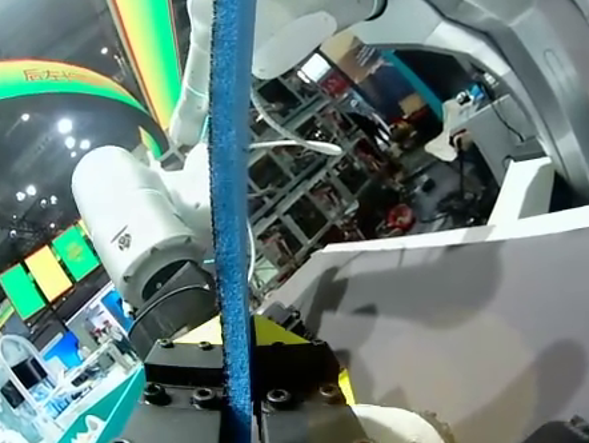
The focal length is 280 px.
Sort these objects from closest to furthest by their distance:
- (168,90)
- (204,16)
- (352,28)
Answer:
(204,16)
(352,28)
(168,90)

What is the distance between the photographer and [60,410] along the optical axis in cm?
277.8

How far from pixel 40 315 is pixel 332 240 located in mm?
6901

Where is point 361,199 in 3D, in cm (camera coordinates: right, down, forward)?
(64.6, -20.5, 264.6)

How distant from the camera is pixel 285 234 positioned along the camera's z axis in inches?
93.21

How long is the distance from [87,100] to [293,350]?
559.6 centimetres

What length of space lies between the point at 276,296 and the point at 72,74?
4599mm

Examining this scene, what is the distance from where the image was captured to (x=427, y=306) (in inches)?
13.21

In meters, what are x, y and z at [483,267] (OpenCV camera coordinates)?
(0.245, 0.060, 0.301)

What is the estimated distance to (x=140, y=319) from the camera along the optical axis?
5.68 inches

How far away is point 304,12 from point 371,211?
2534 mm

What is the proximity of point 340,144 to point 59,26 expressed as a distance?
15.151 feet

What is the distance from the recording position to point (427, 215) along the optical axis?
2.175 m

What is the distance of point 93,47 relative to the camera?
326.8 cm

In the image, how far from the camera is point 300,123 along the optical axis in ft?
8.001

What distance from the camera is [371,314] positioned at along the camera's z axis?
425 mm

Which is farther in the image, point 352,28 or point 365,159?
point 365,159

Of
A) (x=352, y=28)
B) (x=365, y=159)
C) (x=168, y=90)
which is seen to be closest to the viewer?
(x=352, y=28)

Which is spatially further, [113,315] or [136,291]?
[113,315]

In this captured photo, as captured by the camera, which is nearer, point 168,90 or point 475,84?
point 475,84

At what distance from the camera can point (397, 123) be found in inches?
165.51

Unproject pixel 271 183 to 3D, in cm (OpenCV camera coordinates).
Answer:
(-19.9, -32.7, 241.4)

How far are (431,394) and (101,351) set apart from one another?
6238mm
